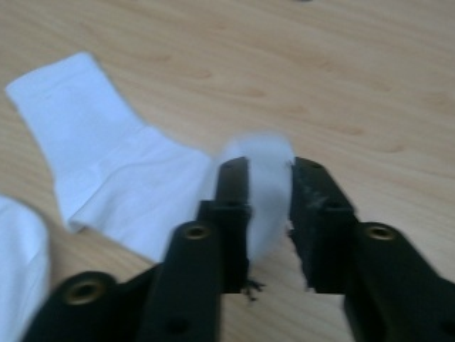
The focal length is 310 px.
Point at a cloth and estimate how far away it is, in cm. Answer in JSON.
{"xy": [132, 178], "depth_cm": 21.7}
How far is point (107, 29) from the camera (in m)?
0.29
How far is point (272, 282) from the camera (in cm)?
18.8
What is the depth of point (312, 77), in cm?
27.6
